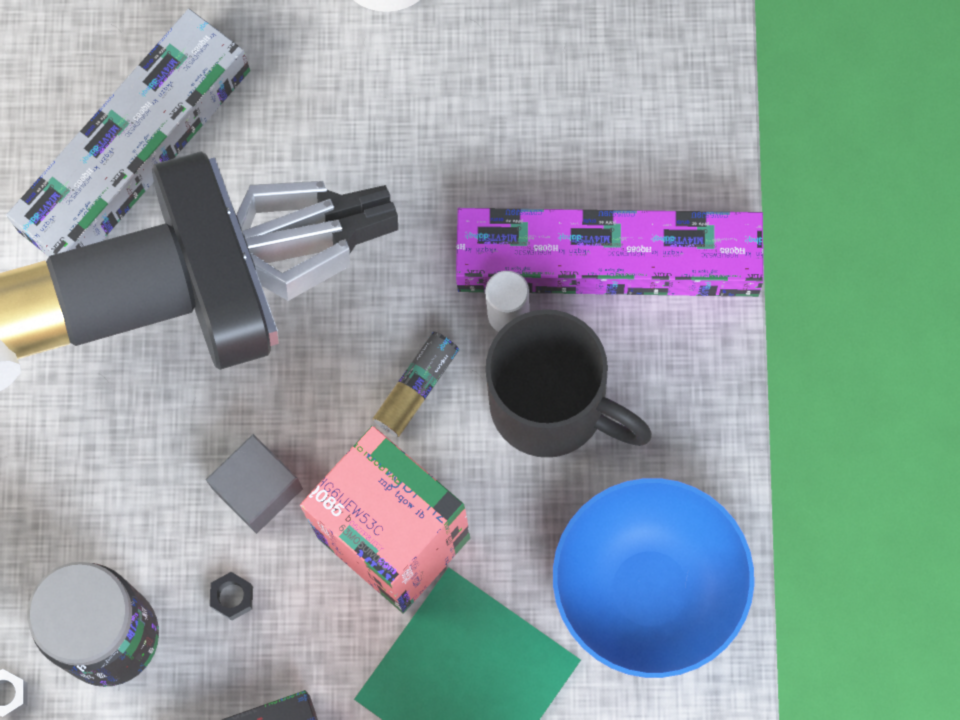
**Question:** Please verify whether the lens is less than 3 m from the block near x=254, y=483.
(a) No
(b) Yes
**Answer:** (b)

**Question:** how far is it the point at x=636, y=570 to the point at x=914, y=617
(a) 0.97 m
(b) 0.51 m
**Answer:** (a)

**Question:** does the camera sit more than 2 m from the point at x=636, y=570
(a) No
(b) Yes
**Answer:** (a)

